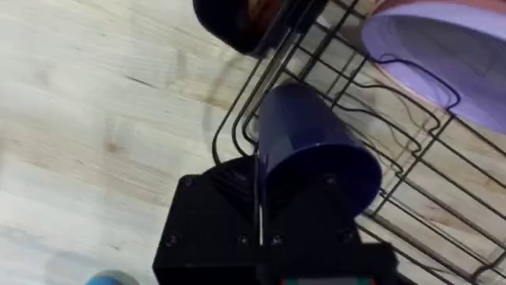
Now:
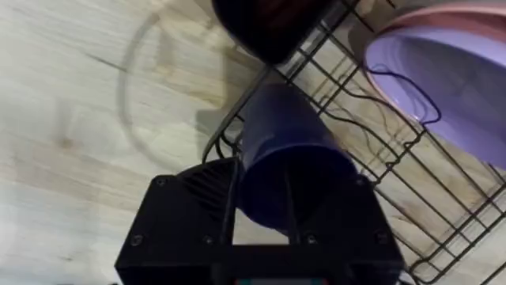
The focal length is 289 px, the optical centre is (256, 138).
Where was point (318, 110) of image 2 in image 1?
[330, 105]
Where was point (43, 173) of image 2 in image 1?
[96, 174]
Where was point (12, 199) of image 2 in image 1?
[76, 195]
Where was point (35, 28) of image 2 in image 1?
[87, 59]
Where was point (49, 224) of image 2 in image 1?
[102, 217]
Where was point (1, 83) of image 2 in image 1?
[68, 103]
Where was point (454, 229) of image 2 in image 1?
out of view
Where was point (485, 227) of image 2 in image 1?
out of view
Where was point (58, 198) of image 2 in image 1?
[108, 194]
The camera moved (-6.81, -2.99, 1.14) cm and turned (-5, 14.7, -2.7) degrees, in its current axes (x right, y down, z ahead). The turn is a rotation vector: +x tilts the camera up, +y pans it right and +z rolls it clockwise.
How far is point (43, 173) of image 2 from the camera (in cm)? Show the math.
Same point in image 1: (96, 174)
Lens distortion: small
With the camera's turn undone = (96, 174) rotated by (5, -14.7, 2.7) degrees = (-20, 142)
Shift in x = -20 - 43 = -63 px
Pixels from centre = -20 - 256 = -276 px
Depth = (focal length × move right - pixels from centre × move ahead) / shift = (289 × (-6.81) - (-276) × 1.14) / (-63) = (-1968.09 - (-314.64)) / (-63) = -1653.45 / (-63) = 26.2 cm
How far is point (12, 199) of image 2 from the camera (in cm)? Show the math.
Same point in image 1: (76, 195)
Lens distortion: small
With the camera's turn undone = (76, 195) rotated by (5, -14.7, 2.7) degrees = (-49, 167)
Shift in x = -49 - 12 = -61 px
Pixels from centre = -49 - 256 = -305 px
Depth = (focal length × move right - pixels from centre × move ahead) / shift = (289 × (-6.81) - (-305) × 1.14) / (-61) = (-1968.09 - (-347.7)) / (-61) = -1620.39 / (-61) = 26.6 cm
